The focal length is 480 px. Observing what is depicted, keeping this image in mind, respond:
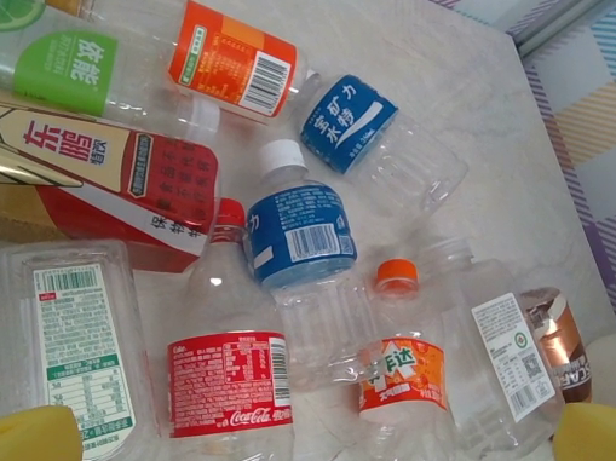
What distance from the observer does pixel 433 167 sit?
346 millimetres

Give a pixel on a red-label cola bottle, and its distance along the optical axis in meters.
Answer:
(229, 385), 0.217 meters

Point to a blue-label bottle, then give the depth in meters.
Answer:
(301, 231), 0.275 meters

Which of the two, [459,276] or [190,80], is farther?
[459,276]

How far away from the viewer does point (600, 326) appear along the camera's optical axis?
534 mm

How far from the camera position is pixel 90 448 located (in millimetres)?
180

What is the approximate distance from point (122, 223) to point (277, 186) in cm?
10.7

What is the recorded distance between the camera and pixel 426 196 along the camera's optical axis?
349 mm

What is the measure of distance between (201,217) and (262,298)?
0.054 metres

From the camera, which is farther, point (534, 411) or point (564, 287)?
point (564, 287)

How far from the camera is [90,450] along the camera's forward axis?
180 millimetres

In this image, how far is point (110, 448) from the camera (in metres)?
0.184

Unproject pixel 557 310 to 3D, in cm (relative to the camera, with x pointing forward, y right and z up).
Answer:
(38.1, 20.4, -6.5)

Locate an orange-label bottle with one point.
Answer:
[404, 376]

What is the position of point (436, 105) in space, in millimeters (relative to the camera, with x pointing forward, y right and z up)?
(516, 138, 134)

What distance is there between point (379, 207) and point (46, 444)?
345 mm

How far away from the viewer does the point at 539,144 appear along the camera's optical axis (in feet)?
2.027

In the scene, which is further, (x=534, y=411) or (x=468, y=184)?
(x=468, y=184)

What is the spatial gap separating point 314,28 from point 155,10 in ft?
0.644

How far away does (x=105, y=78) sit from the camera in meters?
0.246
